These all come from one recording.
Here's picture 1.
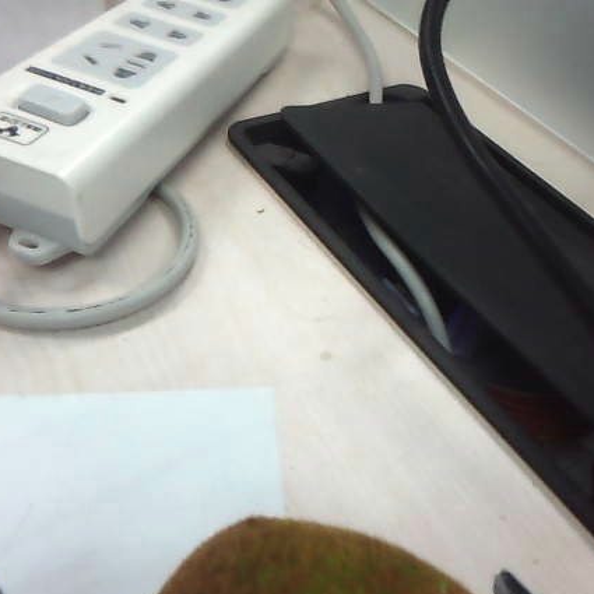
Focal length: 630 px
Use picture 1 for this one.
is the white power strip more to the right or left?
left
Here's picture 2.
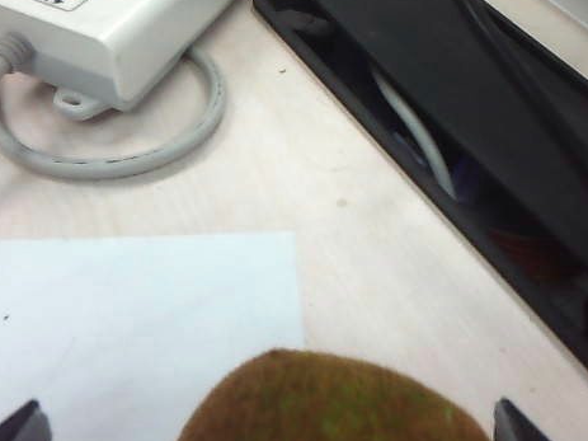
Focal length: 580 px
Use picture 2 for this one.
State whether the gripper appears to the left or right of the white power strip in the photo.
right
